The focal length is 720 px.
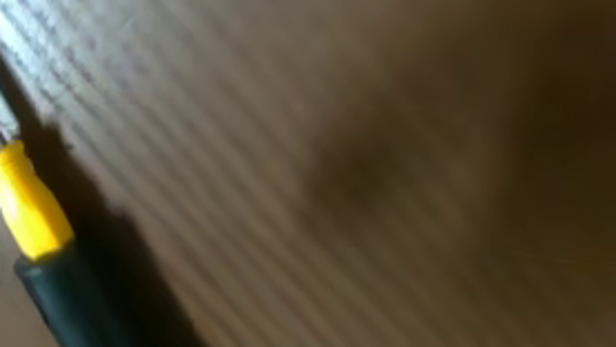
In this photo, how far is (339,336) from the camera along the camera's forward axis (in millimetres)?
161

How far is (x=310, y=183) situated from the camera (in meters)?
0.14

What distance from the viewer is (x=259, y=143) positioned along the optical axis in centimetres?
14.2

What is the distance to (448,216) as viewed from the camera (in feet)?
0.48

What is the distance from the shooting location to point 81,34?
13.5cm

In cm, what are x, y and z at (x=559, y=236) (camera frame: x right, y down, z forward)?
(4.7, 1.2, 14.7)

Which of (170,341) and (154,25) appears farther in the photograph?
(170,341)

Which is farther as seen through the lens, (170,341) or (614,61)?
(170,341)

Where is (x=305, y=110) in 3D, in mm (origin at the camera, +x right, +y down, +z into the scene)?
(-1, -12, 139)

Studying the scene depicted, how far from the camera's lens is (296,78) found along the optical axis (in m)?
0.14

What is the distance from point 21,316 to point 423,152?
10.1 cm

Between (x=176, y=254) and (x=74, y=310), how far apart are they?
0.083 ft

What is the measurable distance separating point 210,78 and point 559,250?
7.5 centimetres

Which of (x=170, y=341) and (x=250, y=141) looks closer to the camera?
(x=250, y=141)

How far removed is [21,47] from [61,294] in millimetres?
52

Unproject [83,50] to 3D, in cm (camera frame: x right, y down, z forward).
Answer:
(-4.3, -2.4, 13.6)

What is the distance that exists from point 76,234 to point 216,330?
0.04 meters

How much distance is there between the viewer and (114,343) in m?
0.15

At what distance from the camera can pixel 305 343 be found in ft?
0.53

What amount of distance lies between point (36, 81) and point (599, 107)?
10.4cm

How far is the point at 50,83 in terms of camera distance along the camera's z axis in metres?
0.14
